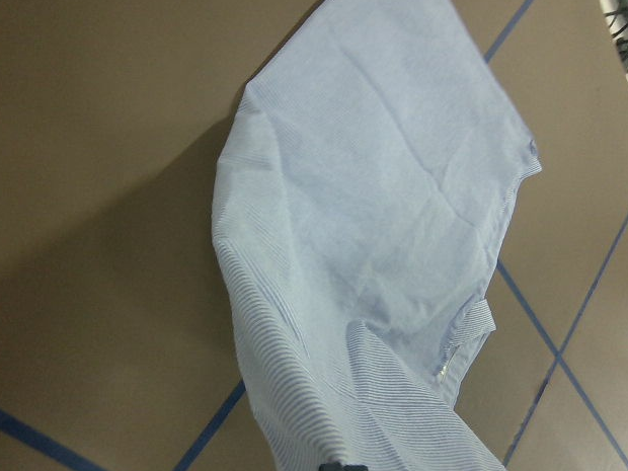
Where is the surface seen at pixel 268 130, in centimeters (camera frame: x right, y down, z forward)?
(-3.4, -8.0, 36.0)

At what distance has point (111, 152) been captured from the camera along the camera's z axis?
31.1 cm

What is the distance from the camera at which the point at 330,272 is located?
1.285 feet

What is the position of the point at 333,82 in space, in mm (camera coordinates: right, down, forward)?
(17, -130, 401)

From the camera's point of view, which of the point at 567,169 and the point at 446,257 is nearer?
the point at 446,257

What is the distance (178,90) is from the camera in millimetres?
336

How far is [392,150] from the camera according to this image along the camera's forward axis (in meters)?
0.439

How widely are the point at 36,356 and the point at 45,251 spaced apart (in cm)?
6.4

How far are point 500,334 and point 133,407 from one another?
0.409 metres

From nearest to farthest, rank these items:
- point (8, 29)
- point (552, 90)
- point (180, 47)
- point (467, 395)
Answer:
point (8, 29)
point (180, 47)
point (467, 395)
point (552, 90)

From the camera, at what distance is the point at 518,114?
0.557 metres

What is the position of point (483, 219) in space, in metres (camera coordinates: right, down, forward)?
(0.185, -0.018, 0.516)

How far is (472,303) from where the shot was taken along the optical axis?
0.497 meters

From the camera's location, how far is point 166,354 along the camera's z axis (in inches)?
12.96

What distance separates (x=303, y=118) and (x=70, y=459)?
0.292 meters

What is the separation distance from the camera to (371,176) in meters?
0.420

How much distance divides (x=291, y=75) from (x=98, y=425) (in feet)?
0.955

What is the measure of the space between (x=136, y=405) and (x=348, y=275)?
0.192 m

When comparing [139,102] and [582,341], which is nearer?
[139,102]

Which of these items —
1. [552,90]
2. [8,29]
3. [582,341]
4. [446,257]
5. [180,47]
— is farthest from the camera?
[582,341]

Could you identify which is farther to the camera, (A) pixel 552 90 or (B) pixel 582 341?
(B) pixel 582 341

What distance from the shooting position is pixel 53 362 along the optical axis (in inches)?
11.47

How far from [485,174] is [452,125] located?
0.074 metres
